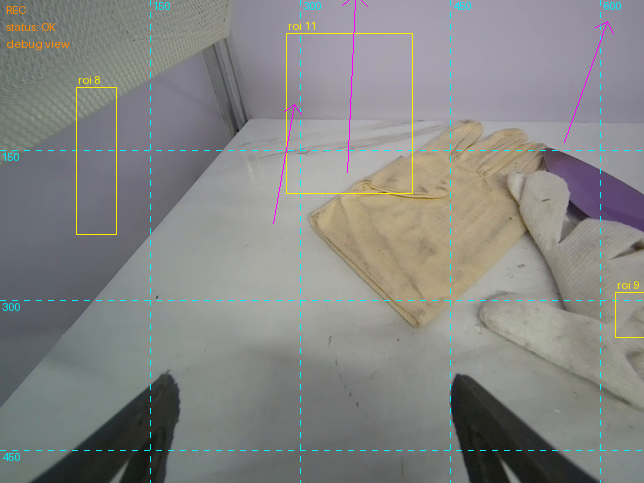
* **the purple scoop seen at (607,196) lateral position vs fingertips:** 24.7 centimetres right.
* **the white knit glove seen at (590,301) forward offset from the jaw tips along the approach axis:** 6.7 centimetres.
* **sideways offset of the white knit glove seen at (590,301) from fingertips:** 16.6 centimetres right.
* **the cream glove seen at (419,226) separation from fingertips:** 17.9 centimetres.
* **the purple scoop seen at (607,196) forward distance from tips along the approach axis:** 15.4 centimetres.
